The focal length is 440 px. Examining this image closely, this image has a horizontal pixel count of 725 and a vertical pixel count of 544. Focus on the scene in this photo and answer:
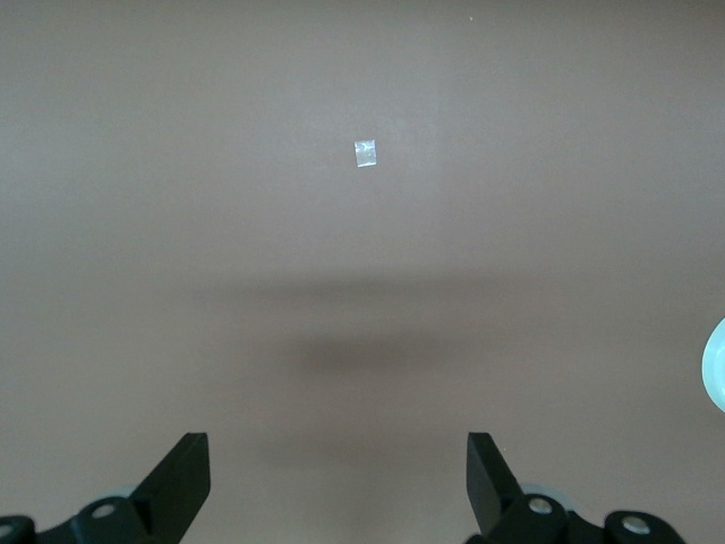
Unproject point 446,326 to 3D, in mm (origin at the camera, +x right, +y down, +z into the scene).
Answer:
(106, 65, 574)

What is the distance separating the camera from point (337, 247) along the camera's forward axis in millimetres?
557

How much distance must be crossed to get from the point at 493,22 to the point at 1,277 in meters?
0.70

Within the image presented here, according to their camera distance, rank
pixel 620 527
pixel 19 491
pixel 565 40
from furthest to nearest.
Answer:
pixel 19 491 → pixel 565 40 → pixel 620 527

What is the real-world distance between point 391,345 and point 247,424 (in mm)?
229

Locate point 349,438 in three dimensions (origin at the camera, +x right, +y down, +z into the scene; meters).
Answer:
(-0.023, 0.222, 0.605)

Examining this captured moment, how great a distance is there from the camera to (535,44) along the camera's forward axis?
512 millimetres

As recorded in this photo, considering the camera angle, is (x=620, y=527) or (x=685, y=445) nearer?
(x=620, y=527)

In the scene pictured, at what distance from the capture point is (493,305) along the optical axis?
1.865 ft

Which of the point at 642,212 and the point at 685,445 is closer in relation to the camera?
the point at 642,212

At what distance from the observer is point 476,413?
595 millimetres

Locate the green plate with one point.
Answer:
(717, 365)

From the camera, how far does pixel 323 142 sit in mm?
535

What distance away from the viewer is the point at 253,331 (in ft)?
1.90

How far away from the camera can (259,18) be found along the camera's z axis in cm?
51.1

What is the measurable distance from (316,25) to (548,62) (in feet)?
0.91

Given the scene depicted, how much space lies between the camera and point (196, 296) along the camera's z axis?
1.877 ft

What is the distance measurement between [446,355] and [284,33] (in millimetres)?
445
